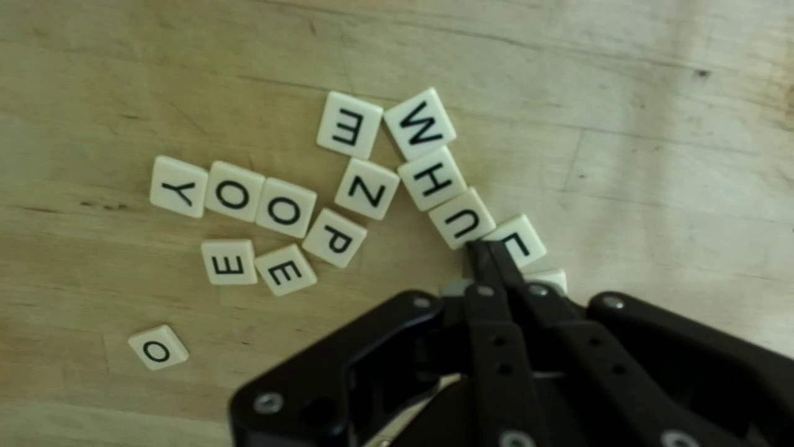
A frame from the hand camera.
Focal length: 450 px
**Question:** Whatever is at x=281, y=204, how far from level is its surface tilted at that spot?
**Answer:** 1 deg.

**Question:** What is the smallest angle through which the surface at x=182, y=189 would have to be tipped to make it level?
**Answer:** 1 deg.

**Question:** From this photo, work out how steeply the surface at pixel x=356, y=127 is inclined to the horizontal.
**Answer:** 1 deg.

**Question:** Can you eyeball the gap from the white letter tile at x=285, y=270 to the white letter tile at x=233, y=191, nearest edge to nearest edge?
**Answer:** 0.6 in.

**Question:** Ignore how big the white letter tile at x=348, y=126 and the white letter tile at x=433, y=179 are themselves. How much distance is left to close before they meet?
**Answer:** 0.4 in.

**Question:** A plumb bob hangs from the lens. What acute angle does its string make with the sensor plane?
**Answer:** 64 deg.

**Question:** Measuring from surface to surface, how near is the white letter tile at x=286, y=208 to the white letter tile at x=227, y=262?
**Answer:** 0.4 in.

